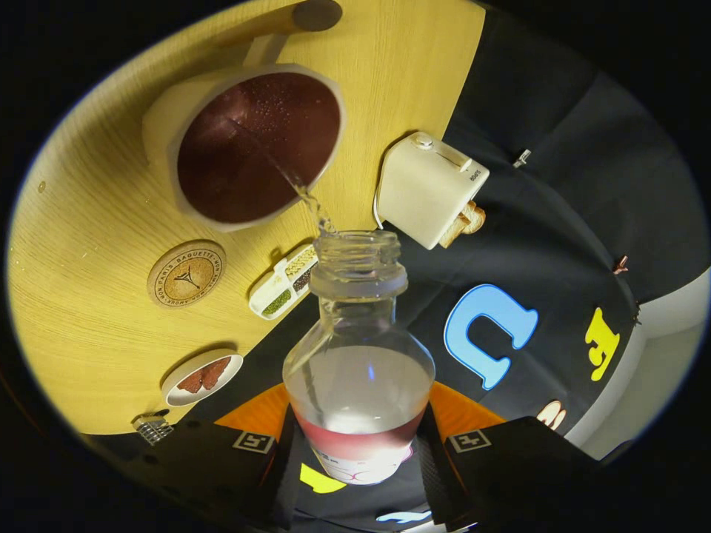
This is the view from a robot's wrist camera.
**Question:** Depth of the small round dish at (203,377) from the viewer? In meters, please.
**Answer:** About 0.291 meters.

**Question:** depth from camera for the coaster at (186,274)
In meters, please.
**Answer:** About 0.195 meters.

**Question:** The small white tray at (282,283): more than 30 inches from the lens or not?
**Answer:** Nope.

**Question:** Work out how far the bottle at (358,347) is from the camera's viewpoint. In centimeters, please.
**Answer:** About 8.2 centimeters.

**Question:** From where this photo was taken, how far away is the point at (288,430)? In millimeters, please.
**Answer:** About 76 millimeters.

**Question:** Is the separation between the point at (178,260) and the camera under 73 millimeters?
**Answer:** Nope.

